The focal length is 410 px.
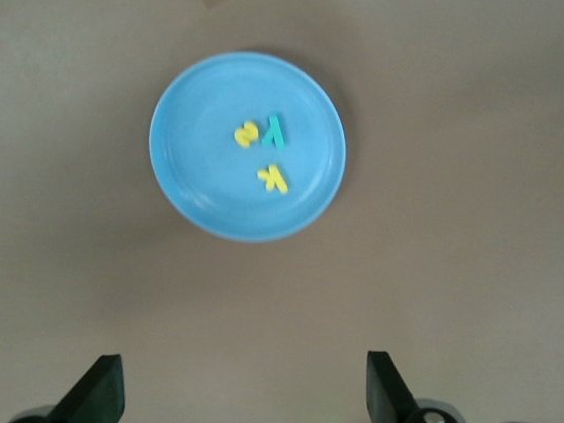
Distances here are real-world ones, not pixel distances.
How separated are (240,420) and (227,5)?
0.58 meters

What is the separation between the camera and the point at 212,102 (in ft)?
1.33

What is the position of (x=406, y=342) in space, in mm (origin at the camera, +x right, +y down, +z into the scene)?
(165, 174, 552)

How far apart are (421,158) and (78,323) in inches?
19.48

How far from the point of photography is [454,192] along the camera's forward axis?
0.45 meters

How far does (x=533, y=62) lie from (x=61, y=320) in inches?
25.13

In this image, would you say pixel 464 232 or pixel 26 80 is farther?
pixel 464 232

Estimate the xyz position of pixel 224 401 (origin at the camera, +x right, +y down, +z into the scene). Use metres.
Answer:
(-0.087, 0.287, 0.625)

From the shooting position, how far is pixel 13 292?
0.54m

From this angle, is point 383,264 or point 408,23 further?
point 383,264

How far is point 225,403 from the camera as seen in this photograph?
626 millimetres

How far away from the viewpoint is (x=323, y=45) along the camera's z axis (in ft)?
1.25

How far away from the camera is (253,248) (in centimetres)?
49.2

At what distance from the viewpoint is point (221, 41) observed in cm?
38.5

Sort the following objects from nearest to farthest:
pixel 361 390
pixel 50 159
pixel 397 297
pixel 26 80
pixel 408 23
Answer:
pixel 408 23 < pixel 26 80 < pixel 50 159 < pixel 397 297 < pixel 361 390

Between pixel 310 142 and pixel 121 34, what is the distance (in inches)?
8.29

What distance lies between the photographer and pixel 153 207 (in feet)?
1.55

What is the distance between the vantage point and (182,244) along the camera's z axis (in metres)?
0.49

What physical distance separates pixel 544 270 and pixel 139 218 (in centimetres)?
48.0

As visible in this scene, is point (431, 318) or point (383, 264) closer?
point (383, 264)

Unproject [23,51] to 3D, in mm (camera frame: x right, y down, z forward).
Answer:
(-256, -158, 396)

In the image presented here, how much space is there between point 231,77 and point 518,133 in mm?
292

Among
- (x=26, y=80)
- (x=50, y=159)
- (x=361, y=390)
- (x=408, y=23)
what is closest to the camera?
(x=408, y=23)
